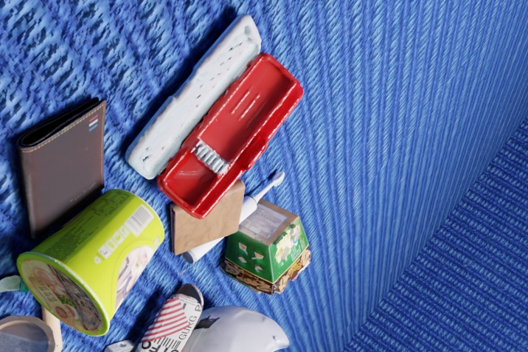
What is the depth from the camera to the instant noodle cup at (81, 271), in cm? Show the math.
Opposite edges: (126, 190), (51, 313)
Actual span across the line of sight ≈ 14.5 cm
Span in pixels = √((126 - 51)² + (313 - 190)²) = 144 px
Focal length ≈ 680 px
Depth = focal length × actual span / span in pixels = 680 × 14.5 / 144 = 68.5 cm
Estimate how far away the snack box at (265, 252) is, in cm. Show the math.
Opposite edges: (297, 215), (239, 282)
Actual span across the line of sight ≈ 13.9 cm
Span in pixels = √((297 - 239)² + (282 - 215)²) = 89 px
Depth = focal length × actual span / span in pixels = 680 × 13.9 / 89 = 106.2 cm
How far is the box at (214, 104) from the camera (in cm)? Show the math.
Opposite edges: (257, 26), (134, 170)
Actual span across the line of sight ≈ 21.0 cm
Span in pixels = √((257 - 134)² + (170 - 26)²) = 189 px
Depth = focal length × actual span / span in pixels = 680 × 21.0 / 189 = 75.6 cm
